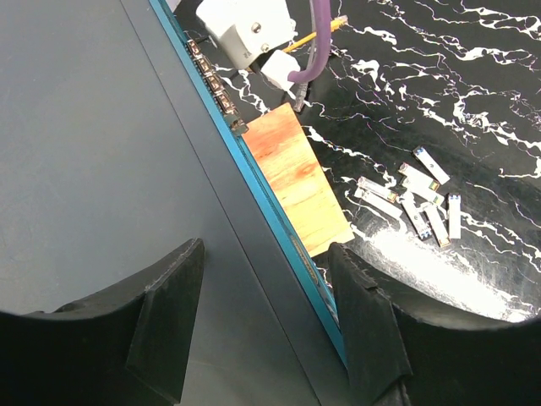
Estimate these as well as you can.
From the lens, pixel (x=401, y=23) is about 478mm away.
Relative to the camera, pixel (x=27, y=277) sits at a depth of 184mm.
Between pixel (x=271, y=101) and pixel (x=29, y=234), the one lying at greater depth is pixel (x=271, y=101).
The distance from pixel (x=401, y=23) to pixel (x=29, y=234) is 523mm.
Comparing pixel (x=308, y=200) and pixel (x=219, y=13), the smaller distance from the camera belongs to pixel (x=219, y=13).
